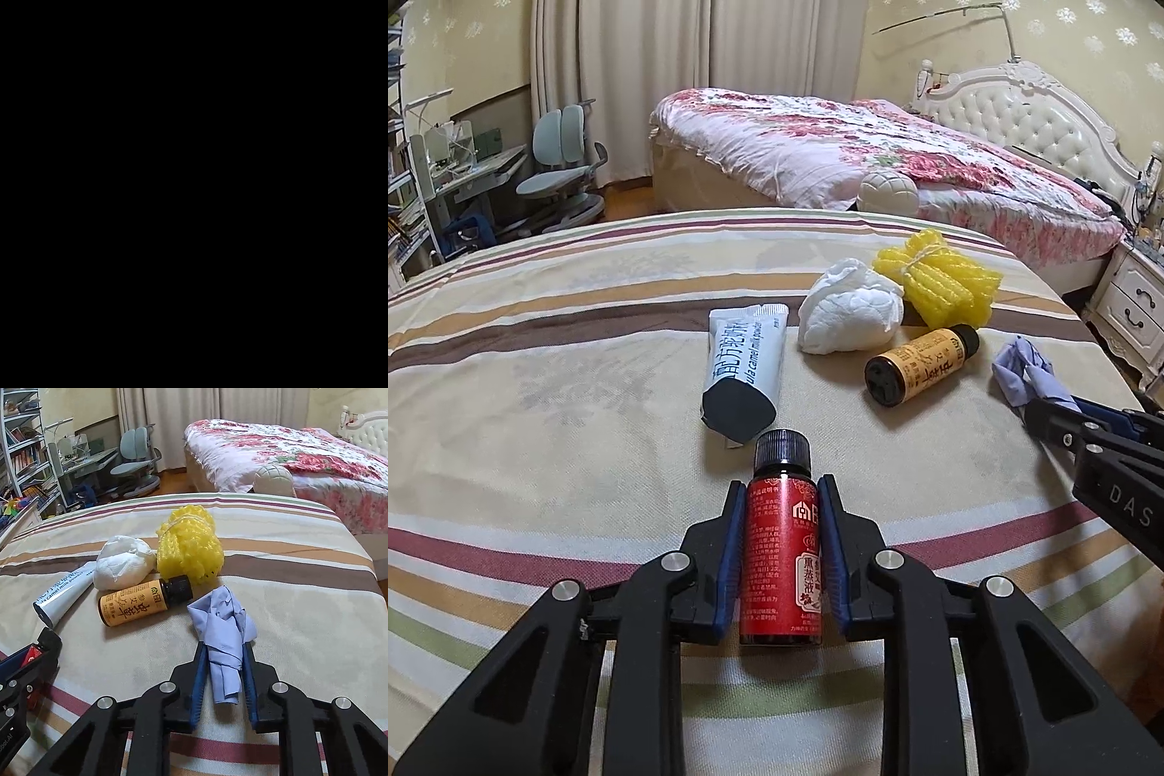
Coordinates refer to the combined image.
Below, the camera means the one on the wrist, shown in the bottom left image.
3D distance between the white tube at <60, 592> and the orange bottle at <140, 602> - 84mm
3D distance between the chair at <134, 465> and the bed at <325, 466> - 1976mm
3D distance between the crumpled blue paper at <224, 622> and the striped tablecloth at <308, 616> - 69mm
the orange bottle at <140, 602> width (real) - 23mm
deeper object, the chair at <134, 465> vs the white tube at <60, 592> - The chair
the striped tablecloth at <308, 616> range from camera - 145mm
